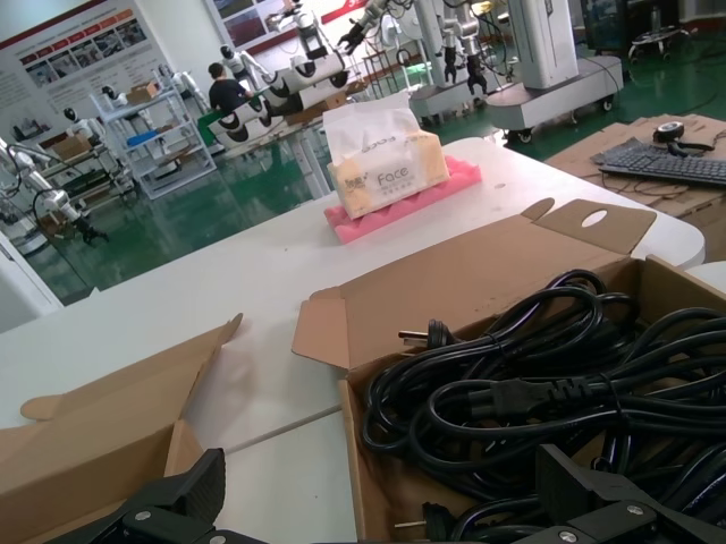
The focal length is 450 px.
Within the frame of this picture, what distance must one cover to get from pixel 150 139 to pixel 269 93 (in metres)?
3.674

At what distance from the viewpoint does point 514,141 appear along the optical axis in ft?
8.421

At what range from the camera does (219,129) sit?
2013 millimetres

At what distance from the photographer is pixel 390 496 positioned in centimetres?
28.2

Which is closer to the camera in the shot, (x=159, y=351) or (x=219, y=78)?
(x=159, y=351)

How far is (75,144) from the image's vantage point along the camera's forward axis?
492.0 cm

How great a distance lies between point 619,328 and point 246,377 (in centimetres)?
35.7

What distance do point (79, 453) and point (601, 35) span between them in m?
3.761

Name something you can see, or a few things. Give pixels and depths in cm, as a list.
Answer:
- tissue box (385,170): 62.5 cm

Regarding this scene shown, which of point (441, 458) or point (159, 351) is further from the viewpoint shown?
point (159, 351)

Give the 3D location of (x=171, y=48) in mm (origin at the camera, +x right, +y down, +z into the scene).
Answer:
(-2131, -2497, 4864)

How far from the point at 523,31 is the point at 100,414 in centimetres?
256.8

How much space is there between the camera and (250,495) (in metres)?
0.344

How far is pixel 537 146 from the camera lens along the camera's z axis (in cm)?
235.8

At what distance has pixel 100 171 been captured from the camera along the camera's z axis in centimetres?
503.8

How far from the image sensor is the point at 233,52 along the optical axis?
481.2 centimetres

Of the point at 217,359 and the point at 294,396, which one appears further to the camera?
the point at 217,359

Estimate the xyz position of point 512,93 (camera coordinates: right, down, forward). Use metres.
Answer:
(0.857, -1.049, 2.568)
